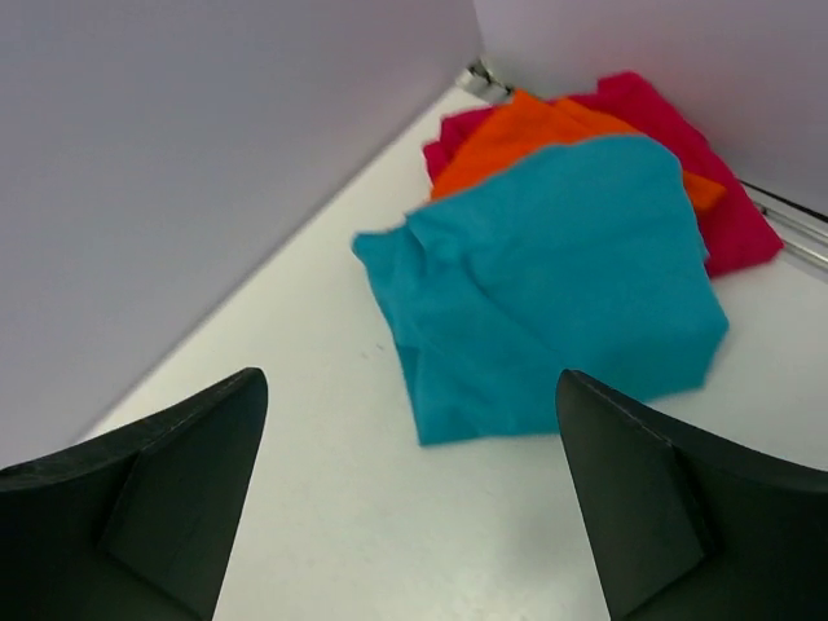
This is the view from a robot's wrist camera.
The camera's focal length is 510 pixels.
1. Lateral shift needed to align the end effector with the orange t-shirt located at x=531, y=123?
Right by 105 millimetres
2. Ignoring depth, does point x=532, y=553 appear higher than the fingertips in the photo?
No
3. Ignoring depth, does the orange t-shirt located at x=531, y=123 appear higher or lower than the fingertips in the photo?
Higher
